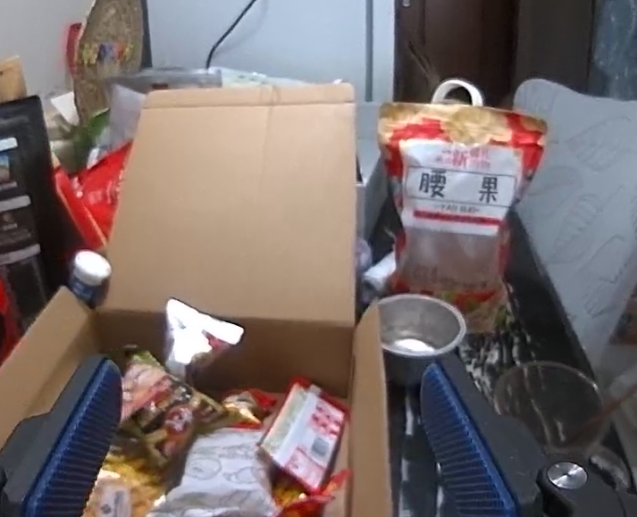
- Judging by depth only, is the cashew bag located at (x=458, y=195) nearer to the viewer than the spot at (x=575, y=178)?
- Yes.
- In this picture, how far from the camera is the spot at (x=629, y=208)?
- 608 millimetres.
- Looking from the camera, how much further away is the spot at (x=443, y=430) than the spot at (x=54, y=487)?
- 32 millimetres.
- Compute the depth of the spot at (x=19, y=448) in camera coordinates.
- 90 millimetres.
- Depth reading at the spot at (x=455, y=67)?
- 3699 millimetres.
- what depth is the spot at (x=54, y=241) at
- 480 millimetres.
